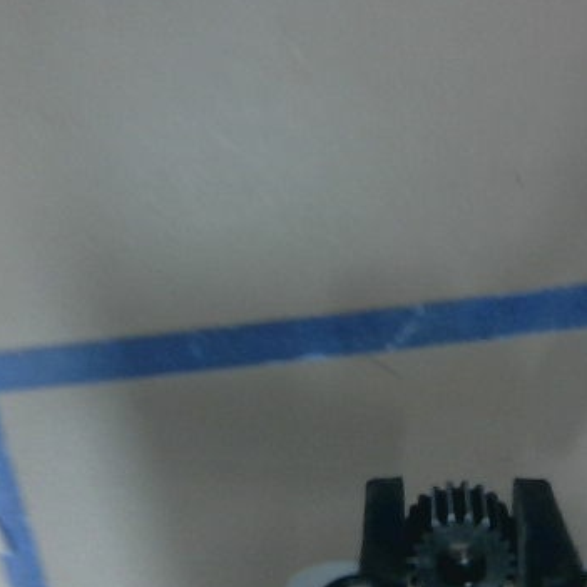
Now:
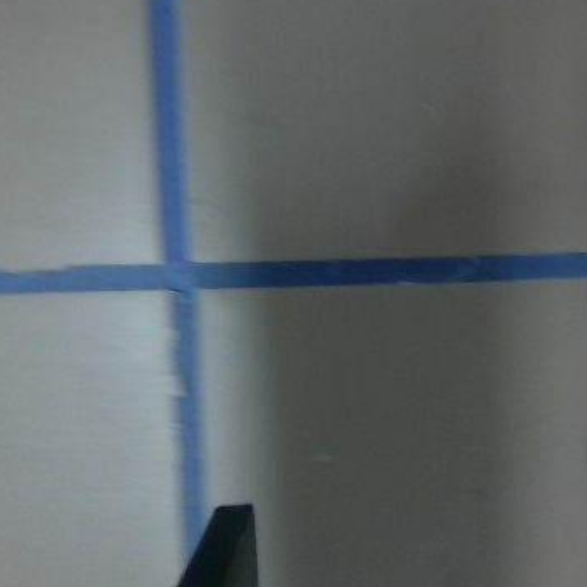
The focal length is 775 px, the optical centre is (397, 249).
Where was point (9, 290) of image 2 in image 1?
out of view
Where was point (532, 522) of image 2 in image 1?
out of view
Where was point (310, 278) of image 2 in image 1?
[161, 362]
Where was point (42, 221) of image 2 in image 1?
out of view
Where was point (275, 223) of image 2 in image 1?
[91, 280]
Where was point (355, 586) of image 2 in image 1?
out of view
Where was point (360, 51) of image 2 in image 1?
out of view
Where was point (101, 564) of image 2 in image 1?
out of view
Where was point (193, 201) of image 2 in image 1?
out of view
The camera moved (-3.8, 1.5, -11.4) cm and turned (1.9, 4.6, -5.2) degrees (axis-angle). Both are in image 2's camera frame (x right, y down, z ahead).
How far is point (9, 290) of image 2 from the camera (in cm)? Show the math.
Same point in image 1: out of view, so can't triangulate
Depth ~ 28.3 cm
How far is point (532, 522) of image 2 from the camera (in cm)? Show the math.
Same point in image 1: out of view, so can't triangulate
Depth ~ 30.9 cm
